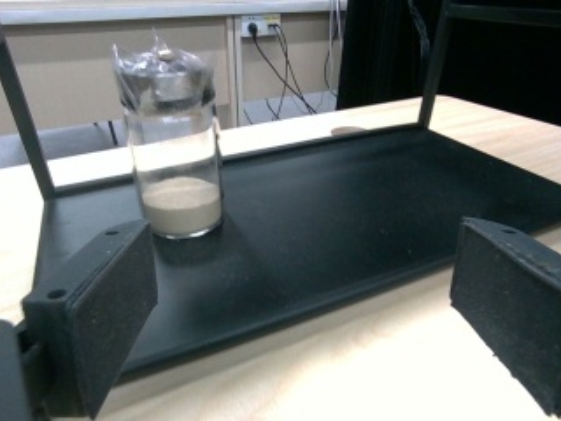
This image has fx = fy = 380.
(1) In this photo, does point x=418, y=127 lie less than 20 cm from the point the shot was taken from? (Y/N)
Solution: N
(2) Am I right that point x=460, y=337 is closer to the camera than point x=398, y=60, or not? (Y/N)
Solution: Y
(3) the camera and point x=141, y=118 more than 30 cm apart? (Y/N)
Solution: N
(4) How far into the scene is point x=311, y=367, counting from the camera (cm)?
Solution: Estimated at 18.3 cm.
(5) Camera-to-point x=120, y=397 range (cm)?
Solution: Approximately 16.8 cm.
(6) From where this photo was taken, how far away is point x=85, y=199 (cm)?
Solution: 29.6 cm, roughly.
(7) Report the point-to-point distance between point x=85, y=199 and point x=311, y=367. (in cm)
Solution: Just about 22.0 cm.
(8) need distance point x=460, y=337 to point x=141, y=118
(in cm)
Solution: Roughly 20.8 cm in a straight line.
